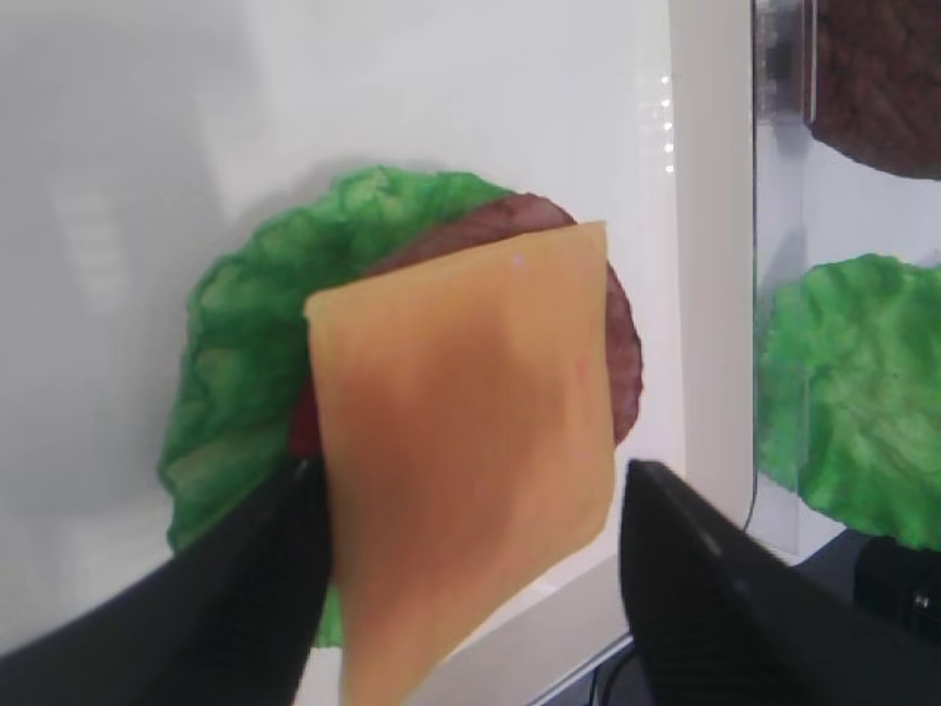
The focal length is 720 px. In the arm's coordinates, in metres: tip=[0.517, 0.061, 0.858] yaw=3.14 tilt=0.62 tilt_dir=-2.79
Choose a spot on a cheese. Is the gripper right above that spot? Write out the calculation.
Cheese: pixel (458, 471)
Where the gripper would land: (426, 457)
Error right in the image: about 0.008 m
Error up in the image: about -0.005 m
Image right, in the arm's axes = (cos(yaw), sin(yaw)) = (cos(3.14), sin(3.14)) = (-1.000, 0.002)
Image up, in the arm's axes = (-sin(yaw), cos(yaw)) = (-0.002, -1.000)
Move = error right * image right + error up * image up = 0.008 * (-1.000, 0.002) + (-0.005) * (-0.002, -1.000) = (-0.008, 0.005) m
New position = tip + move = (0.517, 0.061) + (-0.008, 0.005) = (0.509, 0.066) m
Length of the move = sqrt((-0.008)^2 + 0.005^2) = 0.009 m
Lined up (within 0.02 m)? 0.009 < 0.02, so yes
